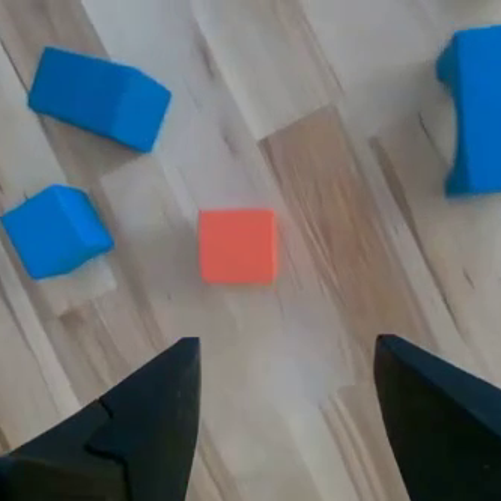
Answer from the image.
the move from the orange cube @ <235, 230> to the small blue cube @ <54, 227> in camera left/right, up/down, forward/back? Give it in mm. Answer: Left by 75 mm, up by 2 mm and forward by 8 mm.
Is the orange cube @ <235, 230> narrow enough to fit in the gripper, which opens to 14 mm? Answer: No.
